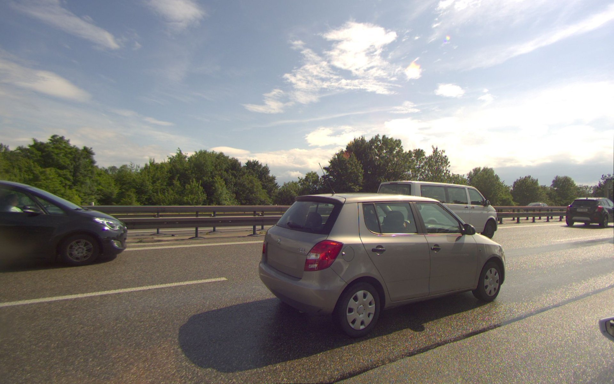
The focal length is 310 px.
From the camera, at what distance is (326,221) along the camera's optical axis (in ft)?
10.5

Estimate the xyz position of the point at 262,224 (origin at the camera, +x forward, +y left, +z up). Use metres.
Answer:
(3.49, 0.52, -0.33)

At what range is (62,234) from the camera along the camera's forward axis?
20.0 feet

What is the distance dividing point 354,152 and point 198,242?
44102 mm

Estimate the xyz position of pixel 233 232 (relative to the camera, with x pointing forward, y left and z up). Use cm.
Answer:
(1151, 277, -133)

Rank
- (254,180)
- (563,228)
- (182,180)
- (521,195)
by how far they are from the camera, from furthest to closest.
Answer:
(521,195) → (254,180) → (182,180) → (563,228)

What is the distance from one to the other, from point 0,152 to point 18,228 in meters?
54.9

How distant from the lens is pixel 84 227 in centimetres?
637

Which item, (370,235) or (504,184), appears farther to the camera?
(504,184)

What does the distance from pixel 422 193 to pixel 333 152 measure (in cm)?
3492

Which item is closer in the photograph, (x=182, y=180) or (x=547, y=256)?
(x=547, y=256)

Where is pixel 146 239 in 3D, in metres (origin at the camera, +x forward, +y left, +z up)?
(9.41, 4.87, -1.29)

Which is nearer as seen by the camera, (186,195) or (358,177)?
(358,177)

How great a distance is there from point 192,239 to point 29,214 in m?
3.95

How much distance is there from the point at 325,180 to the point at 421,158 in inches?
896

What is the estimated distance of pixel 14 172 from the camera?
38022mm

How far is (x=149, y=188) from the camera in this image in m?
48.7

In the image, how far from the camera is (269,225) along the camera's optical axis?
334cm

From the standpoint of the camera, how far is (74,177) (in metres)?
48.2

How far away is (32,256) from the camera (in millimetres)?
5685

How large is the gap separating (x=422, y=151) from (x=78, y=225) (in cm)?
5478

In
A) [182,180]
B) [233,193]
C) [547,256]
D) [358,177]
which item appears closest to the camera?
[547,256]

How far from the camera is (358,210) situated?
4547 mm
